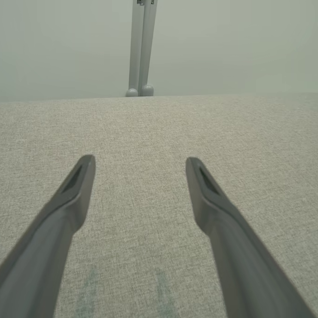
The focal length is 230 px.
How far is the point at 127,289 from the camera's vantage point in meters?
0.146

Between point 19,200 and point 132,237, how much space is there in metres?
0.100

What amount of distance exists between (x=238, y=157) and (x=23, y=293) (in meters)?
0.251

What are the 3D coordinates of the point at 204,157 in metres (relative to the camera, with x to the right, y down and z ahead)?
(0.049, -0.002, 0.257)

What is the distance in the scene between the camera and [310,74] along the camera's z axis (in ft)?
3.051

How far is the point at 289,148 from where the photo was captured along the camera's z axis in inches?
11.75

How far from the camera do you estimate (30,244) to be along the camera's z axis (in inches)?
2.30

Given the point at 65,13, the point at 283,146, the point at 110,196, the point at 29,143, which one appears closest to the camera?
the point at 110,196

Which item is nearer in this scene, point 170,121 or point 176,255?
point 176,255

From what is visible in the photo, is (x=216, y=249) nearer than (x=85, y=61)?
Yes

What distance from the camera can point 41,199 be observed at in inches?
7.15

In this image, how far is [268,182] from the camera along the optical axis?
24.2 cm

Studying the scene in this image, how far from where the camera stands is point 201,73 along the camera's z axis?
74.3 centimetres

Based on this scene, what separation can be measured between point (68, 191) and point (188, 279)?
11.9cm

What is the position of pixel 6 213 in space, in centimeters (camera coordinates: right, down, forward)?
(-12.1, 4.4, 16.7)

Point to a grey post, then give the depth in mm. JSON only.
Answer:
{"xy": [141, 43], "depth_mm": 604}

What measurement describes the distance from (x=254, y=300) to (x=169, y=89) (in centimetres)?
72.9

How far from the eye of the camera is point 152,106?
0.353m
